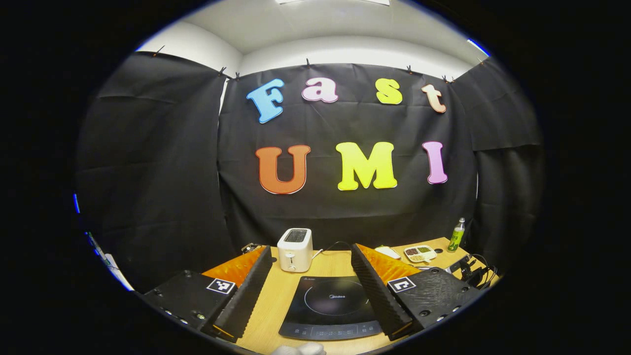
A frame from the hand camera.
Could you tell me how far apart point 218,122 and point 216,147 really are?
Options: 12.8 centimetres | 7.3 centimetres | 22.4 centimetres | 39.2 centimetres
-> 22.4 centimetres
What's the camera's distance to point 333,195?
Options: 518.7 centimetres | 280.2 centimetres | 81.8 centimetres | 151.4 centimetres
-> 81.8 centimetres
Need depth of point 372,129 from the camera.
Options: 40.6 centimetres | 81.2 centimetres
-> 81.2 centimetres
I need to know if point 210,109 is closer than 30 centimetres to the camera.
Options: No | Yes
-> No
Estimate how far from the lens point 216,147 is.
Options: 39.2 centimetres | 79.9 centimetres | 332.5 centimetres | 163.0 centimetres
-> 79.9 centimetres
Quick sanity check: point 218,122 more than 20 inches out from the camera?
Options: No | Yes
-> Yes
